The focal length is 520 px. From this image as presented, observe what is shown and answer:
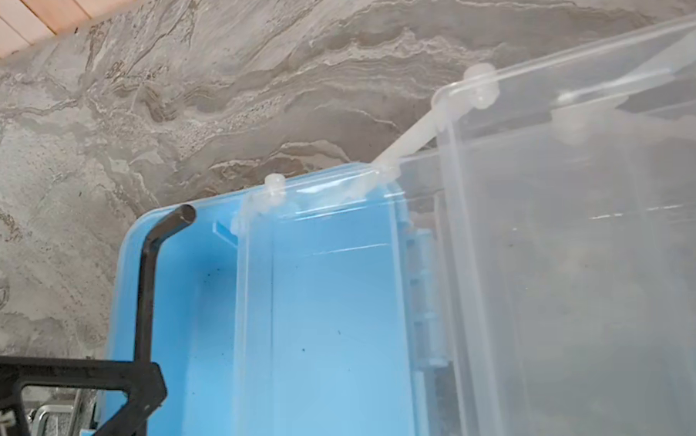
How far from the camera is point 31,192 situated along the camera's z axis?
1.449 feet

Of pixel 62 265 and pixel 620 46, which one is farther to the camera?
pixel 62 265

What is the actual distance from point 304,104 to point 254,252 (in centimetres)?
17.0

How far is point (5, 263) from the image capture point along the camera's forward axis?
16.35 inches

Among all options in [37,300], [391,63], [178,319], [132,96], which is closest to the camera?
[178,319]

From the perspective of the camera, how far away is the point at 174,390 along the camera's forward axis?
0.297 m

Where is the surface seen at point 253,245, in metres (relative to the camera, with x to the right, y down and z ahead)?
(-0.040, 0.011, 0.221)

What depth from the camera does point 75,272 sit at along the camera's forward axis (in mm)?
381

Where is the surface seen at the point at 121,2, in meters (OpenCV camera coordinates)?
(-0.248, -0.230, 0.535)

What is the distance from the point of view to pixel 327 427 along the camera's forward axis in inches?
10.95

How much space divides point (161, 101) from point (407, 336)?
0.304m

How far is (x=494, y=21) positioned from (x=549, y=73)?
7.24 inches

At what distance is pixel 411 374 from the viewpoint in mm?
208

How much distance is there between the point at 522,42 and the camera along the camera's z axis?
13.06 inches

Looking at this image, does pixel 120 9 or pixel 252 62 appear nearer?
pixel 252 62

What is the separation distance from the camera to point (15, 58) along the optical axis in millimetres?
558

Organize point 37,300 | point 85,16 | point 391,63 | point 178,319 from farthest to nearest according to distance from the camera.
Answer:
point 85,16
point 37,300
point 391,63
point 178,319

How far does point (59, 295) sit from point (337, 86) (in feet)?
0.865

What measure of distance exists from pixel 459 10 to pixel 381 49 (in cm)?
4.7

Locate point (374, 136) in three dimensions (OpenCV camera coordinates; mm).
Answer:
(13, -46, 339)

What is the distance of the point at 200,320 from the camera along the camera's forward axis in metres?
0.323

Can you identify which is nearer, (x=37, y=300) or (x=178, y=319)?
(x=178, y=319)

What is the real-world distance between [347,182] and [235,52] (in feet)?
0.761
